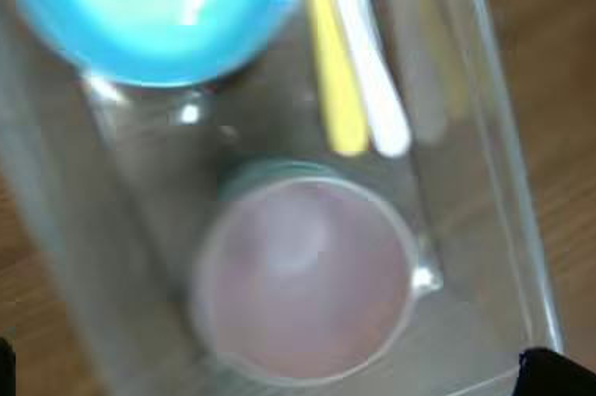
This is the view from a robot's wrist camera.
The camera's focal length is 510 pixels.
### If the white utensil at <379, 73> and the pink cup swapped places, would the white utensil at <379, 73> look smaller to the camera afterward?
No.

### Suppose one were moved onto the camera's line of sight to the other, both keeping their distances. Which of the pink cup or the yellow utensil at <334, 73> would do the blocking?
The pink cup.

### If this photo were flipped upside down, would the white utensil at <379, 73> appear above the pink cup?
No.

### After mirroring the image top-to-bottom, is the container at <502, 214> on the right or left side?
Right.

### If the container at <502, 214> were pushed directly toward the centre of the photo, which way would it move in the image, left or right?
Left.

